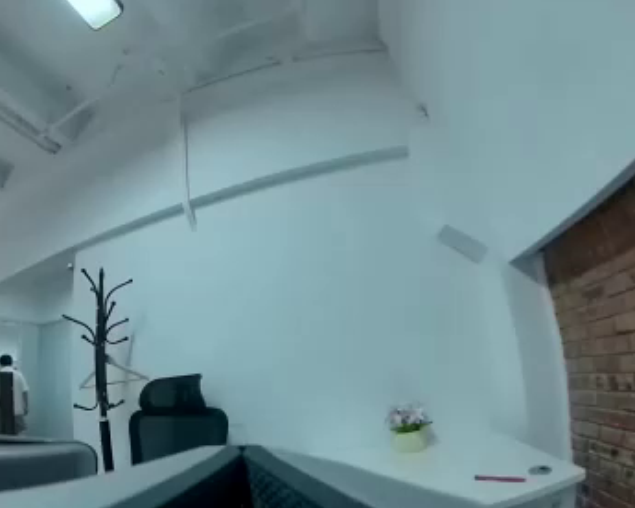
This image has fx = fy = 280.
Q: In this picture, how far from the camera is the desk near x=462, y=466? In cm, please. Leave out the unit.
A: 72.8
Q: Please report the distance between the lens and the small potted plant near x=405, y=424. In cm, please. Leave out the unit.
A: 97.6
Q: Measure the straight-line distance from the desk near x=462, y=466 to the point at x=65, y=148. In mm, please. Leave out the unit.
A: 3894
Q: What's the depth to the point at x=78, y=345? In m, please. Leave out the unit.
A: 1.391
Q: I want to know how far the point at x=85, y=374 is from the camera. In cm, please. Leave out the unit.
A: 130.4
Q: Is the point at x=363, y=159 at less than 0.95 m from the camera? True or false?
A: false
